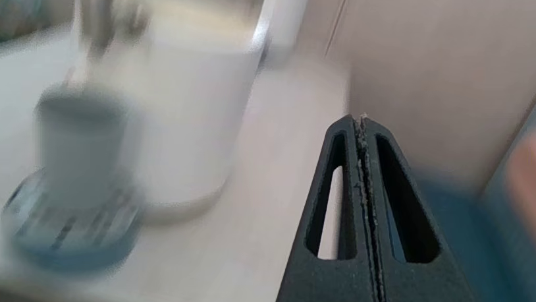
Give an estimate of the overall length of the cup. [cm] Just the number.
12.1
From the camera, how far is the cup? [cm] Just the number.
41.5
